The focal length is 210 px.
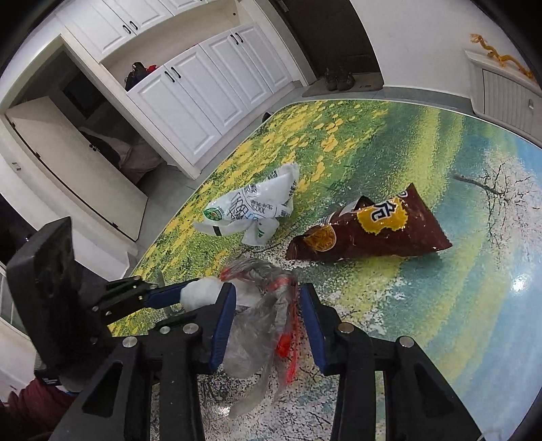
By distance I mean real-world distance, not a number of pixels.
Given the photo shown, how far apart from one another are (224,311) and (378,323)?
0.09 metres

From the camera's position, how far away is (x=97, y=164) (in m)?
1.49

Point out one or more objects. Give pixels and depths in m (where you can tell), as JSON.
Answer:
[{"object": "clear plastic bag", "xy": [257, 325]}, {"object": "brown snack packet", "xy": [372, 227], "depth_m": 0.108}]

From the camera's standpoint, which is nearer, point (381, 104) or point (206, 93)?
point (381, 104)

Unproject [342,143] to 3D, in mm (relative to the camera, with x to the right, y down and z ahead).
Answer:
(86, -106, 210)

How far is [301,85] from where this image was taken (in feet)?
5.92

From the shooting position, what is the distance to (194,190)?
4.969 feet

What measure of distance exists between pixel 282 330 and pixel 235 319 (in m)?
0.03

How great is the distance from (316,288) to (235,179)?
0.655ft

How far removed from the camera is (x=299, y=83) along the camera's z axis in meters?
1.79

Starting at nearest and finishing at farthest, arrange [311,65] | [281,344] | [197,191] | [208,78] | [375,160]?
[281,344] < [375,160] < [197,191] < [208,78] < [311,65]

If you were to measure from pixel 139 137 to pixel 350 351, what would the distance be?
3203 mm

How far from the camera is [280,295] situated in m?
0.12

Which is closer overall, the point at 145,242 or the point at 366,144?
the point at 366,144

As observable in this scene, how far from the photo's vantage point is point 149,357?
0.06 metres

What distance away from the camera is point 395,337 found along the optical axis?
94 mm

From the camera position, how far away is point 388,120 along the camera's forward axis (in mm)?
192

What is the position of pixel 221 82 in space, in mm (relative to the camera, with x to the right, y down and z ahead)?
(-389, -1308, 1388)
